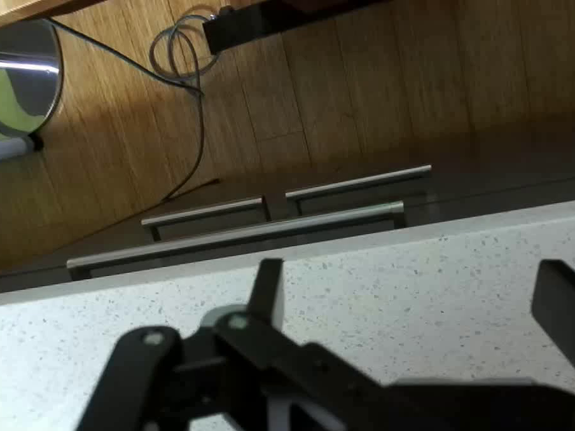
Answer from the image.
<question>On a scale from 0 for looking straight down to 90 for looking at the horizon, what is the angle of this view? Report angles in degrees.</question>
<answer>22 deg</answer>
